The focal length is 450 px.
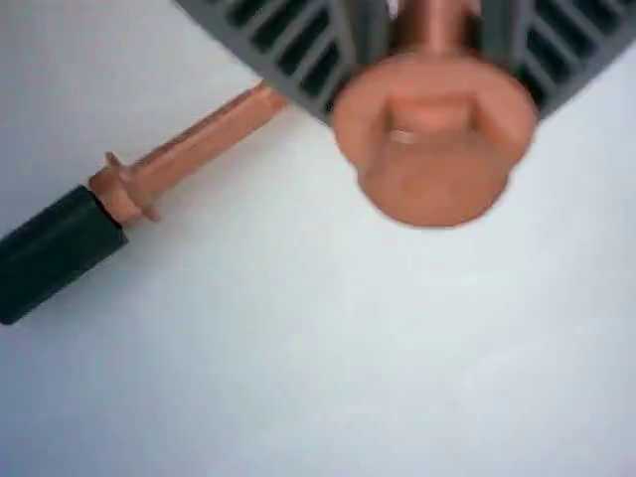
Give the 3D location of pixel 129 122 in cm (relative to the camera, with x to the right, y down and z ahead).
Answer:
(-12.0, -7.4, 28.7)

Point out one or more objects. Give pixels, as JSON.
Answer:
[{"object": "copper bolt", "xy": [432, 139]}]

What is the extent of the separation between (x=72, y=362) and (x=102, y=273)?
0.205 feet

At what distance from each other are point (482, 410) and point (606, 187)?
0.141 meters

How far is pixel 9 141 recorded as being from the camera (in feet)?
0.991

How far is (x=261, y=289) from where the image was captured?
10.85 inches

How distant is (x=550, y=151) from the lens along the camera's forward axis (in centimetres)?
25.0

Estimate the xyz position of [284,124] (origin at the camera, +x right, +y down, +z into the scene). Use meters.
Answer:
(-0.020, -0.069, 0.272)

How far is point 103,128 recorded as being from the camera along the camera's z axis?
29.0 centimetres

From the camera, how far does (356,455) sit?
0.267 metres

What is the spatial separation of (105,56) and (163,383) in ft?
0.696

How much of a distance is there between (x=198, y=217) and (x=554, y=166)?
21.0cm

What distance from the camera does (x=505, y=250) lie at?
0.832ft

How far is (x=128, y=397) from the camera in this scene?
11.41 inches

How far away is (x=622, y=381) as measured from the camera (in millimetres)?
244
